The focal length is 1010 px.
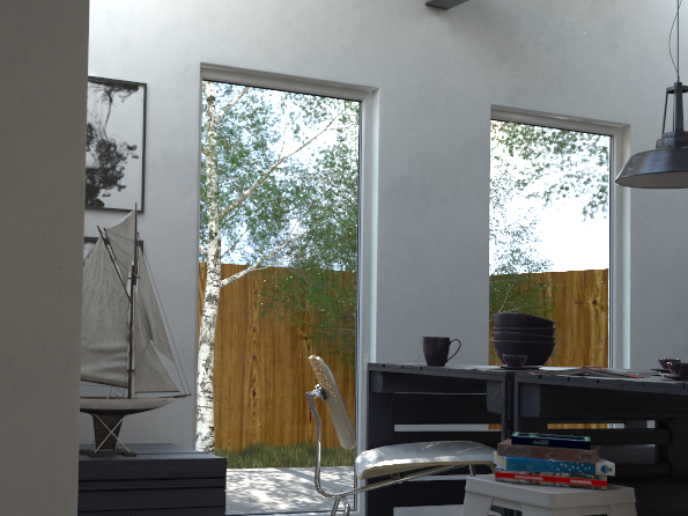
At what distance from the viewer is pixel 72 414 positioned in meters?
2.36

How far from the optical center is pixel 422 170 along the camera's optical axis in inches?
208

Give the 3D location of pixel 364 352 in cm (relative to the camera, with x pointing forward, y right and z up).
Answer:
(510, 9, -47)

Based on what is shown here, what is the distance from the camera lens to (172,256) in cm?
449

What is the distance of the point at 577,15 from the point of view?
19.5 feet

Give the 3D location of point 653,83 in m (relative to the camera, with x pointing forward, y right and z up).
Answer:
(6.22, 1.70, 0.97)

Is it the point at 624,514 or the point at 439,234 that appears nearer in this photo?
the point at 624,514

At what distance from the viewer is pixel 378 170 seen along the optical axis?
514 centimetres

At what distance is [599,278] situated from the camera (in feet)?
19.8

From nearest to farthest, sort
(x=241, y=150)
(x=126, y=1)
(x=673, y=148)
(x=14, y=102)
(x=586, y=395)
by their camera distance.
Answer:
(x=14, y=102) < (x=586, y=395) < (x=673, y=148) < (x=126, y=1) < (x=241, y=150)

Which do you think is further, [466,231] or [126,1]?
[466,231]

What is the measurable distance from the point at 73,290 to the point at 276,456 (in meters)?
2.62

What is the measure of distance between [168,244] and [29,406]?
2214mm

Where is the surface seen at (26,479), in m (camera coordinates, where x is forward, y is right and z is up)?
(2.29, -0.75, -0.53)

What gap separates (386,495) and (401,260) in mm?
1416

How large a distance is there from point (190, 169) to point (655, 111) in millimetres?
2941

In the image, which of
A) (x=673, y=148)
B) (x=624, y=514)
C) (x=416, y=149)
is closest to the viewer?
(x=624, y=514)

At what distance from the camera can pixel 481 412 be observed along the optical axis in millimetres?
4431

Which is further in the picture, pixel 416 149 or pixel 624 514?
pixel 416 149

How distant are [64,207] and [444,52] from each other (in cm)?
337

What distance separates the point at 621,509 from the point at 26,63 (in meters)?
1.98

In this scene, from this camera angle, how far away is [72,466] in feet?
7.73

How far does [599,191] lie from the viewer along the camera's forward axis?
6.06 metres
